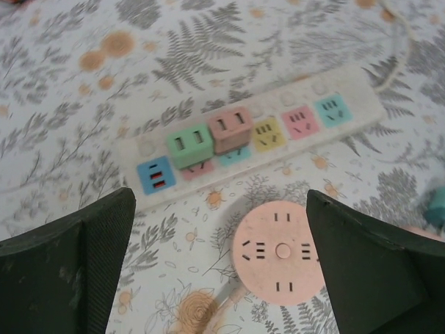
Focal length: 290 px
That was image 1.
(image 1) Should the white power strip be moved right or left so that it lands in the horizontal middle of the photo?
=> Left.
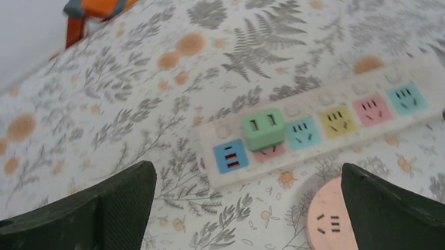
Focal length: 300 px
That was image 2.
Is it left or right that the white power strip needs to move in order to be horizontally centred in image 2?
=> Left.
